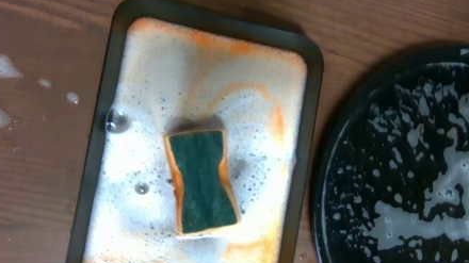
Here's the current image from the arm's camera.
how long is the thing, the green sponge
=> Probably 0.095 m.
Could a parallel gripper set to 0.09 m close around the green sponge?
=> Yes.
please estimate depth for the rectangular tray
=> Looks like 0.349 m.
